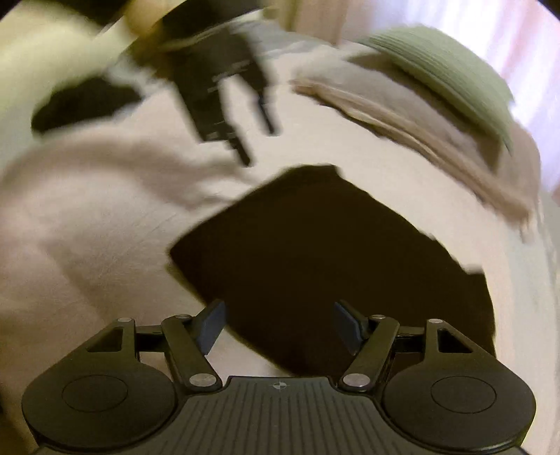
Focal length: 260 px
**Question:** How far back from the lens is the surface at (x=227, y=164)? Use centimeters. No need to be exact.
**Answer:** 41 centimeters

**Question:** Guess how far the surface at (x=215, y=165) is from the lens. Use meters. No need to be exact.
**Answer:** 0.41 meters

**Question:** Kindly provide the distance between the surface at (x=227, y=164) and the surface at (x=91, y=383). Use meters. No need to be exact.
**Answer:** 0.41 meters

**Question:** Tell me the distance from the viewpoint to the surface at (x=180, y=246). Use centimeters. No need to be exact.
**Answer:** 30 centimeters

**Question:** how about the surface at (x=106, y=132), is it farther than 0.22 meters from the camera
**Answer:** yes

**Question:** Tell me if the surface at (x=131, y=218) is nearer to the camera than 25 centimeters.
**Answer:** no

